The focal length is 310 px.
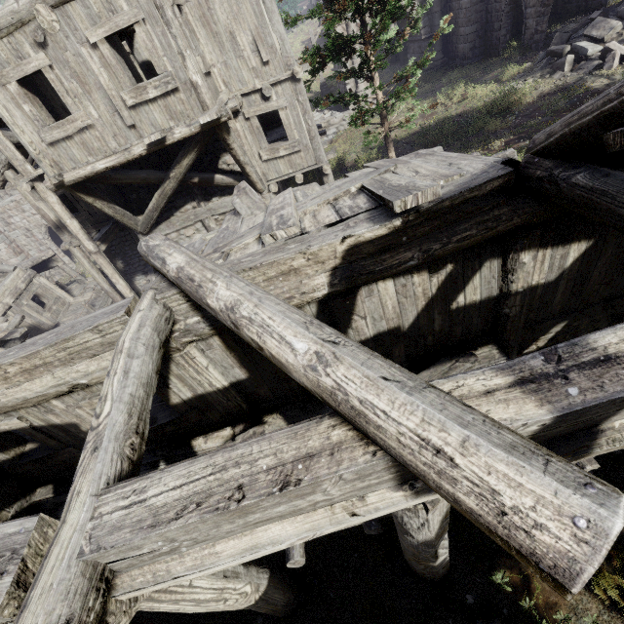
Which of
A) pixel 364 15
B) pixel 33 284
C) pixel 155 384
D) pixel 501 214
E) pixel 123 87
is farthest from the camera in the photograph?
pixel 33 284

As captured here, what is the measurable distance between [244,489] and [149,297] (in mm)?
2650

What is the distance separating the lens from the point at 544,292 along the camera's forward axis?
15.7 ft

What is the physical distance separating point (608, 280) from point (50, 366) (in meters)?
8.14

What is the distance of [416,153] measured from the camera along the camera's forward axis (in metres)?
5.62

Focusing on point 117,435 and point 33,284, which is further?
point 33,284

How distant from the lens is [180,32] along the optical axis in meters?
6.86

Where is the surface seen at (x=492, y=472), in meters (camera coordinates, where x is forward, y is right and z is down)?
(1.24, 0.72, 0.64)

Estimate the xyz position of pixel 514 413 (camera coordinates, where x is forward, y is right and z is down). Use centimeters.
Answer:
(166, 107, 54)

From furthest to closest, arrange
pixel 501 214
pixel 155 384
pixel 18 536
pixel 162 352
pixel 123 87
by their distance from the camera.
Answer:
1. pixel 123 87
2. pixel 501 214
3. pixel 162 352
4. pixel 155 384
5. pixel 18 536

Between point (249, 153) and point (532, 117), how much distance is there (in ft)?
35.1

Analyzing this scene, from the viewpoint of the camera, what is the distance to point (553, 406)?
162 cm

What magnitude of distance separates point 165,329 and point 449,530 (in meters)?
5.10

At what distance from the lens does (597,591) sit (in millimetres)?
3818

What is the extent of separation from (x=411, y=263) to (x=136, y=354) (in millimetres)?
3199

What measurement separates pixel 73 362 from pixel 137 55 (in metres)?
11.3

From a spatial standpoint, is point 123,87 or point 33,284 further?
point 33,284

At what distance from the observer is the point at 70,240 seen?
14148 millimetres

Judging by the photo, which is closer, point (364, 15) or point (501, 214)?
point (501, 214)

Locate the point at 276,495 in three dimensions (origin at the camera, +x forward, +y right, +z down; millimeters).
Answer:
(1753, -200, 1033)

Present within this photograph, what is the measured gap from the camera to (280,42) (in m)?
8.81

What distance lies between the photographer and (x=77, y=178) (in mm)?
8297

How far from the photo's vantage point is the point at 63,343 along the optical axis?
384 centimetres
